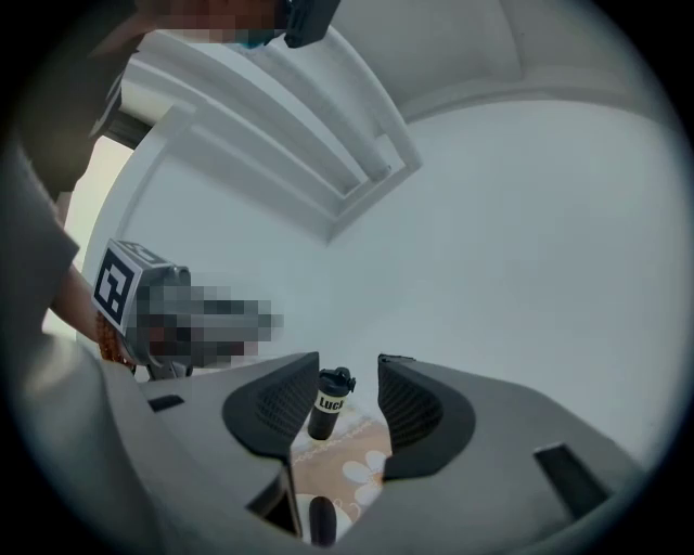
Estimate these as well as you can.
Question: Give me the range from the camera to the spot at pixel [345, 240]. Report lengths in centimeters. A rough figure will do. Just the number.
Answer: 91

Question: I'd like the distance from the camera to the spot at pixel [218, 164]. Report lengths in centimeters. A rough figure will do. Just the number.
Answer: 54

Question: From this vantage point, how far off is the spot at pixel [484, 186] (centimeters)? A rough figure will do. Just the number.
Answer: 48

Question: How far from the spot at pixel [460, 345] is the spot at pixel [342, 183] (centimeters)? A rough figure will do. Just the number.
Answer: 111

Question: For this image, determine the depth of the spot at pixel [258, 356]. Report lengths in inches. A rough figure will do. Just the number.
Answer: 29

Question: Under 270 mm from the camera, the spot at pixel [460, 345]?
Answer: No

